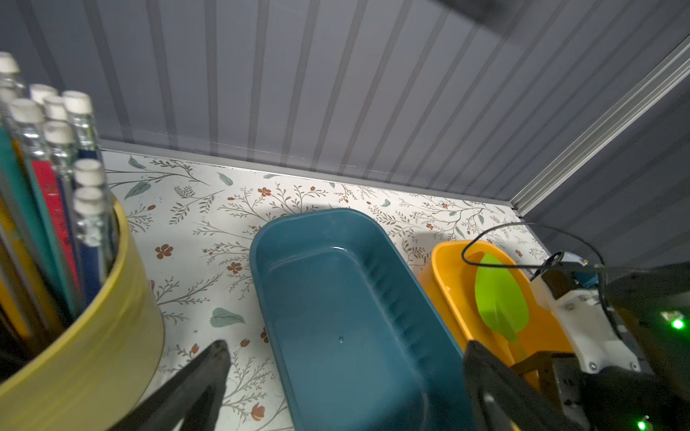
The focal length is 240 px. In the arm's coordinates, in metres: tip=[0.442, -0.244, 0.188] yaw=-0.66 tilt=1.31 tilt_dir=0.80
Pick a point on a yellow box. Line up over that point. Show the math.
Yellow box: pixel (82, 383)
Going straight down, the gripper lands at: (287, 408)
Error right in the image: about -0.095 m
Error up in the image: about -0.008 m (measured in the arm's xy plane; from this camera angle, the point appears above the landing spot)
Image right, in the arm's axes = (cos(yaw), sin(yaw)) = (cos(-0.66), sin(-0.66)) = (0.790, -0.613)
Image up, in the arm's axes = (-sin(yaw), cos(yaw)) = (0.613, 0.790)
Move = error right * image right + error up * image up = -0.095 * (0.790, -0.613) + (-0.008) * (0.613, 0.790) = (-0.080, 0.052) m
New position = tip + move = (0.442, -0.244) + (-0.080, 0.052) = (0.362, -0.192) m
Length of the move = sqrt((-0.080)^2 + 0.052^2) = 0.095 m
Already lined up (within 0.02 m)? 0.095 >= 0.02, so no
